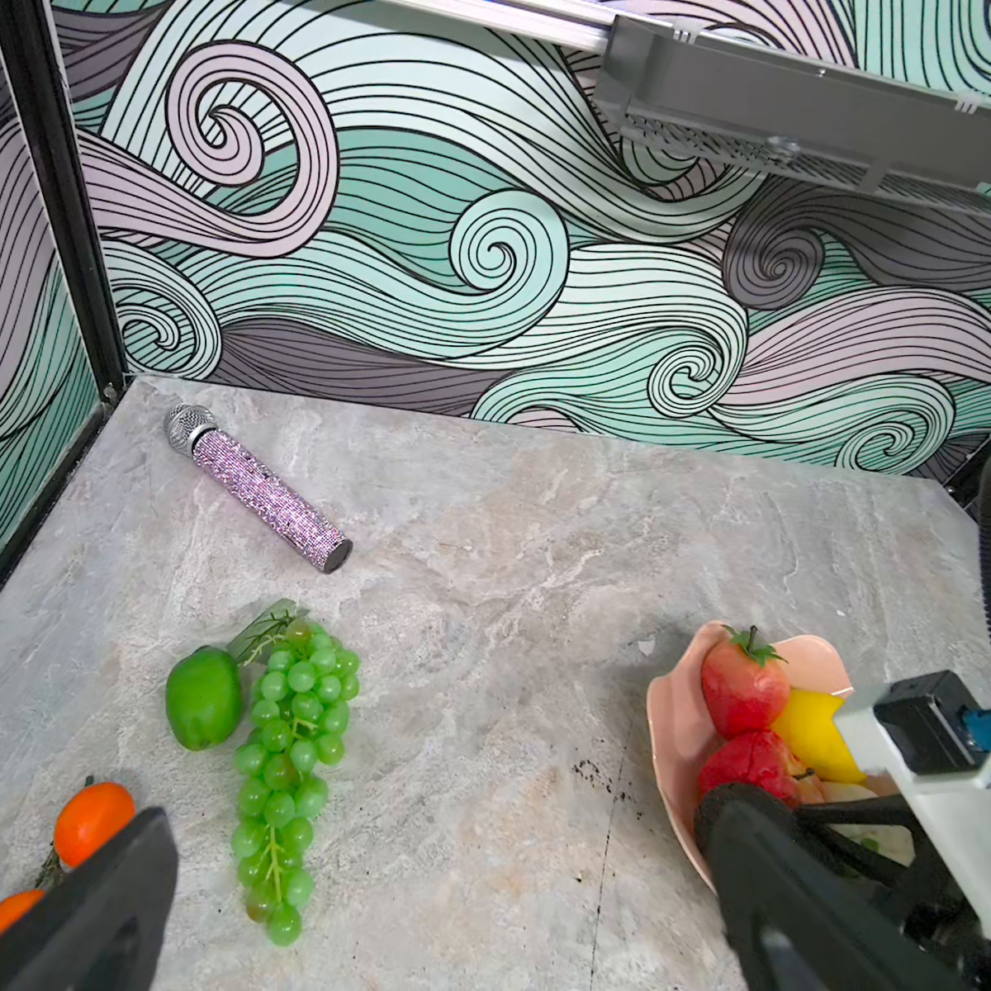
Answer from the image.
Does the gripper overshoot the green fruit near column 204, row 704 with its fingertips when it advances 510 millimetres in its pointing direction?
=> yep
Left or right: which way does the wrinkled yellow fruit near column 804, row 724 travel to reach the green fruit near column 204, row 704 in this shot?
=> left
